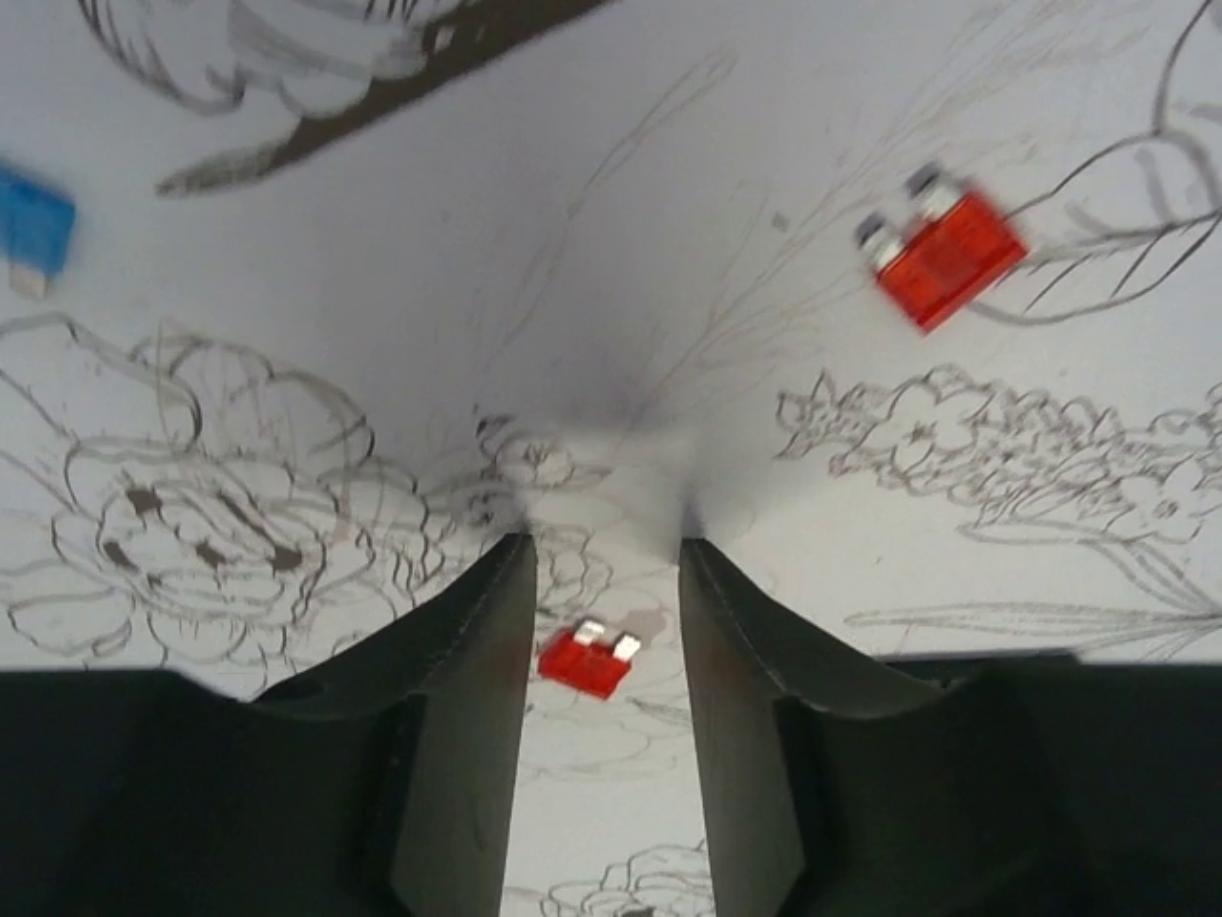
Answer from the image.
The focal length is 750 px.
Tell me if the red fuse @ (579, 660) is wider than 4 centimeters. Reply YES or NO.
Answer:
NO
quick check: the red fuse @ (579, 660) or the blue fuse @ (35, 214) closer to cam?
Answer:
the blue fuse
